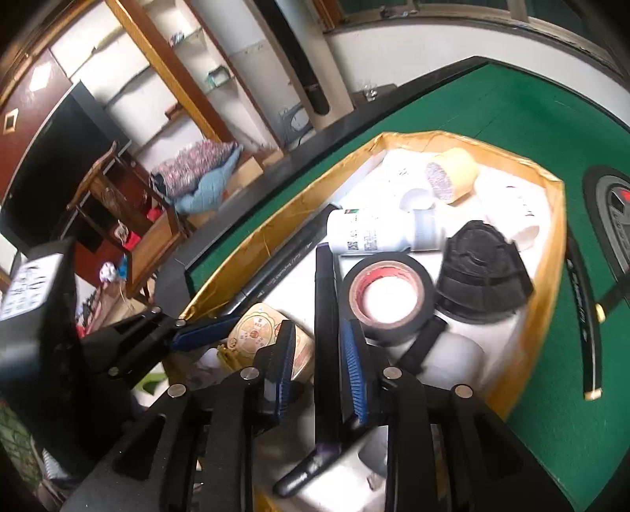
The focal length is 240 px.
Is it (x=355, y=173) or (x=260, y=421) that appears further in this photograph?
(x=355, y=173)

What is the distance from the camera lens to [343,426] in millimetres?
105

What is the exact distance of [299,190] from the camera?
258 mm

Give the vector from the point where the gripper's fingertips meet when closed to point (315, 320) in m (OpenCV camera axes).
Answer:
(-0.001, -0.005, 0.014)

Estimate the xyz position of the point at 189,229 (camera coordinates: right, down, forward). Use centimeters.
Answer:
(-66.9, -19.7, 114.3)

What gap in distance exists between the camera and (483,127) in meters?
0.207

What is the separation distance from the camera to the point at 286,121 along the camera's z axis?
1680mm

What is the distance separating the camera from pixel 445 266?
0.122 meters

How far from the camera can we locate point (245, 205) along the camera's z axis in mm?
276

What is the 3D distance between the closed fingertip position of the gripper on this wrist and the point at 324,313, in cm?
1.7

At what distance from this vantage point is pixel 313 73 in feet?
3.953

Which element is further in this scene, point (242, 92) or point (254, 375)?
point (242, 92)

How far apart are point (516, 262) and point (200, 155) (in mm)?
1566

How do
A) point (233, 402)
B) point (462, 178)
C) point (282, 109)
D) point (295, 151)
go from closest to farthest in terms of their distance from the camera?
point (233, 402) → point (462, 178) → point (295, 151) → point (282, 109)

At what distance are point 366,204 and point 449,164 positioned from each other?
0.265ft

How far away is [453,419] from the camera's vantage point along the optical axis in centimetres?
5.5

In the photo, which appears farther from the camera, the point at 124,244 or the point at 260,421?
the point at 124,244

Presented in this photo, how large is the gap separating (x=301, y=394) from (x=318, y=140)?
11.70 inches

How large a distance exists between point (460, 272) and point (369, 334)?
0.063m

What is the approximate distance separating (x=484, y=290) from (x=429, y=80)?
1.402ft

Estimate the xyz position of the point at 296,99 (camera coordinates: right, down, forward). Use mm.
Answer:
(-155, -1332, 1592)

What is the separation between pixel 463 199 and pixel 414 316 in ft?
0.375

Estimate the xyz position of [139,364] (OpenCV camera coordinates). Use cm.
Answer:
(-10.9, 6.0, 11.1)

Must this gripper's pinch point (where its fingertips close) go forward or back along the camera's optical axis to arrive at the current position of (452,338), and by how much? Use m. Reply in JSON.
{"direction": "back", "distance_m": 0.027}

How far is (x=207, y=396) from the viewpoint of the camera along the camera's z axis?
0.225 feet

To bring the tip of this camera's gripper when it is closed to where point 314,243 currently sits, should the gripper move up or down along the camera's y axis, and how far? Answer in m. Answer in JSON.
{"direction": "up", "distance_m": 0.056}

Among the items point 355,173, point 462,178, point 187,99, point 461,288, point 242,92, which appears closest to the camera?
point 461,288
